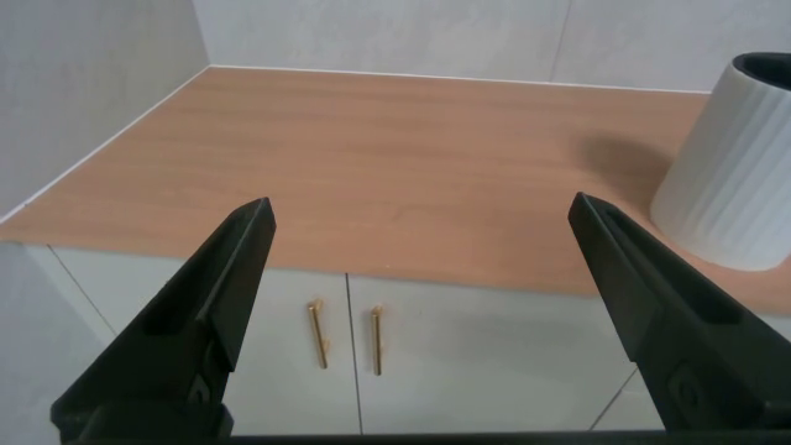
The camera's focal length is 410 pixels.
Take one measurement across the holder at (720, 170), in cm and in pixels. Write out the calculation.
True size ≈ 21.3 cm
Endpoints: (720, 78), (720, 265)
Size in pixels = 265 - 78 = 187 px
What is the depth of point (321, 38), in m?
0.873
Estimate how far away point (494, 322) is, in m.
0.519
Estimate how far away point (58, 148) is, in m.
0.576
